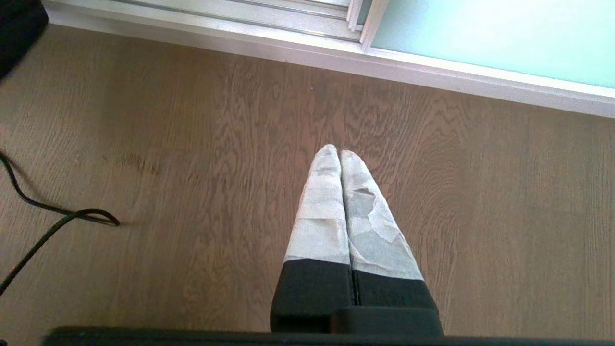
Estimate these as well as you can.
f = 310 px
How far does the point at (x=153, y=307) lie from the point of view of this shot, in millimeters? 526 mm or so.
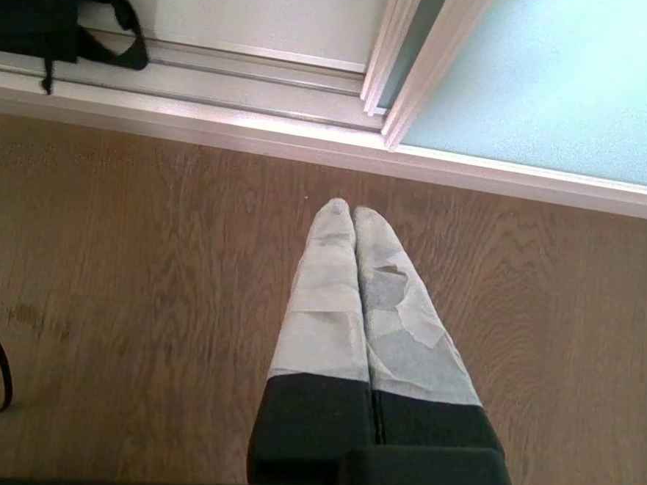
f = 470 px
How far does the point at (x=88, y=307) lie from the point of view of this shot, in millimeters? 535 mm or so.
